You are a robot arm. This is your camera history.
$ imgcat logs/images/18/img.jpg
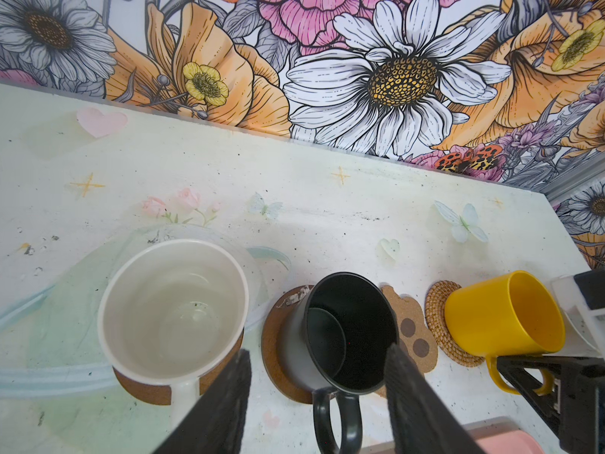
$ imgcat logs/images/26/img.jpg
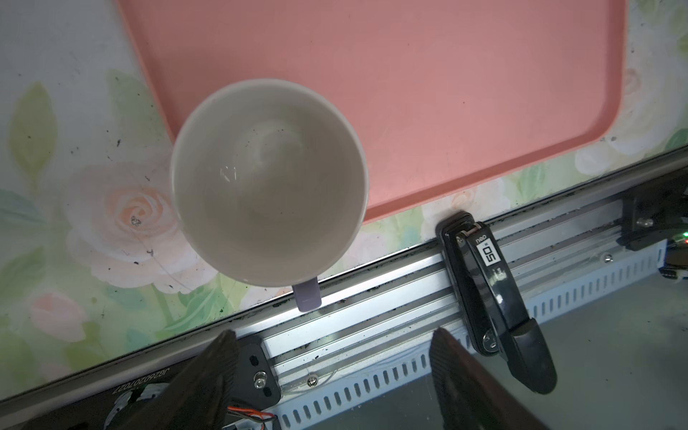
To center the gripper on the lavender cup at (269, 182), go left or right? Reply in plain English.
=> Looks like left.
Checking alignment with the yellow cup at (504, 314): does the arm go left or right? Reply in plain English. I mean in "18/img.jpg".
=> I'm going with right.
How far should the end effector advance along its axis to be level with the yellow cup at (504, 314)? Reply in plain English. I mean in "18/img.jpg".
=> Close to 13.1cm.
